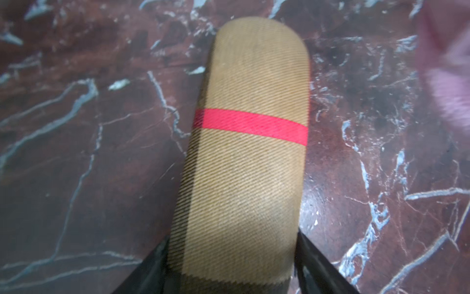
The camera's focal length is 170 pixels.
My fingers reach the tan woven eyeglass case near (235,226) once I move 0 cm right, 3 cm up and 2 cm back.
